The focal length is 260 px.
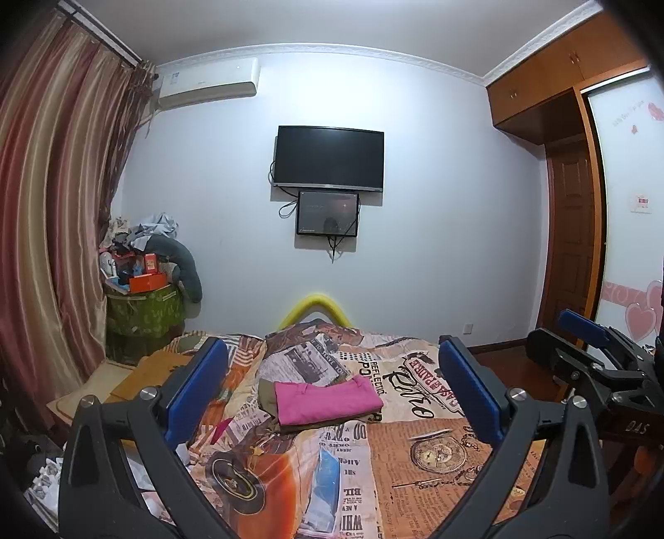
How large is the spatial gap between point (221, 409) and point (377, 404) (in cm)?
48.1

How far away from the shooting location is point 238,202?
1.64 m

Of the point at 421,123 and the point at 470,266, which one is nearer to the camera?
the point at 421,123

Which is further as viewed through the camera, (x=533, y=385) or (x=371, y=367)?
(x=533, y=385)

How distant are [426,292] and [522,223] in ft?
3.85

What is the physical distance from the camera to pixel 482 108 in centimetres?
165.6

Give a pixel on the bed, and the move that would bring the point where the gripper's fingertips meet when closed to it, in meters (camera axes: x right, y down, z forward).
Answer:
[436, 456], offset (0.223, 0.376, 0.275)

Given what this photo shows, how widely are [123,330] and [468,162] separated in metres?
2.81

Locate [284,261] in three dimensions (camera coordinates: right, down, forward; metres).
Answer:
(-0.338, -0.043, 1.723)

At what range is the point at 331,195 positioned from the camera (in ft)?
5.28

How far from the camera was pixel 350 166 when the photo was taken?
1603 millimetres

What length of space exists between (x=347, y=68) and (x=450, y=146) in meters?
1.02

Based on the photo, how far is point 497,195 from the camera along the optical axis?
177.8cm

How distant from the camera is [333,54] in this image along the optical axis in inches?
59.38

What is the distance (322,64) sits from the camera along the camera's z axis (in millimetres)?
1522

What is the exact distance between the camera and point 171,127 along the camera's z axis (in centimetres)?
150.8

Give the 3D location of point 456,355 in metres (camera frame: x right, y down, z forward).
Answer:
(0.068, 0.049, 0.124)
